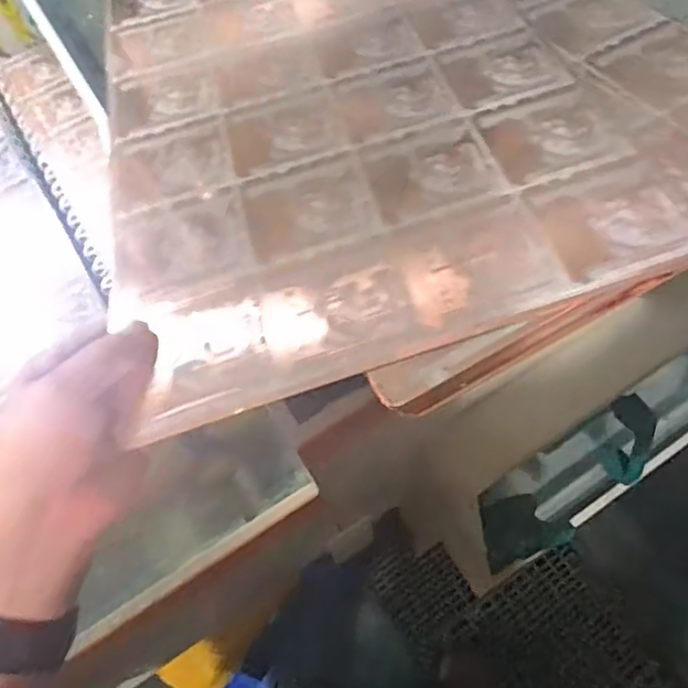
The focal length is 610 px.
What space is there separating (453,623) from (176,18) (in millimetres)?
1180

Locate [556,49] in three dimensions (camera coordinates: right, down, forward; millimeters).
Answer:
(160, -223, 442)

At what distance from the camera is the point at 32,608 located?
327mm

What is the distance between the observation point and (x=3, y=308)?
663 mm

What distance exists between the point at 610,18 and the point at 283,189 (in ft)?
0.94

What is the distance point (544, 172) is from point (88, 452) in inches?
12.29

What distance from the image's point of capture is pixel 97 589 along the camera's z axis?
0.54m

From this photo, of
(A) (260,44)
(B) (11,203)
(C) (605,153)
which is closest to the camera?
(C) (605,153)

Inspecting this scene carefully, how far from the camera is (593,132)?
1.268ft

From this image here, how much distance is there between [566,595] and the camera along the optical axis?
1.29 metres

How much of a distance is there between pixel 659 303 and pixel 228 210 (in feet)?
1.31

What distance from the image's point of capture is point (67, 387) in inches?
12.75

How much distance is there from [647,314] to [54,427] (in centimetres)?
49.2

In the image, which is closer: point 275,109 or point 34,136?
point 275,109

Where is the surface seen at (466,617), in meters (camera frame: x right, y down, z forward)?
(0.252, 0.552, 1.267)

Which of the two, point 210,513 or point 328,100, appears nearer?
point 328,100

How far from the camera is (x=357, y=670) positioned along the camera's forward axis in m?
1.26

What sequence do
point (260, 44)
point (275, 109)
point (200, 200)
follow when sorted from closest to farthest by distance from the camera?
point (200, 200), point (275, 109), point (260, 44)

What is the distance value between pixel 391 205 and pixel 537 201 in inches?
3.56

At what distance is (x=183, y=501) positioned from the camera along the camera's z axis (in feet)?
1.80

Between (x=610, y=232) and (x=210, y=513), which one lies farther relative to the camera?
(x=210, y=513)

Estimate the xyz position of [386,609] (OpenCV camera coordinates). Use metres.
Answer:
(0.090, 0.540, 1.288)

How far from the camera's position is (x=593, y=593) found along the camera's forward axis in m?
1.30
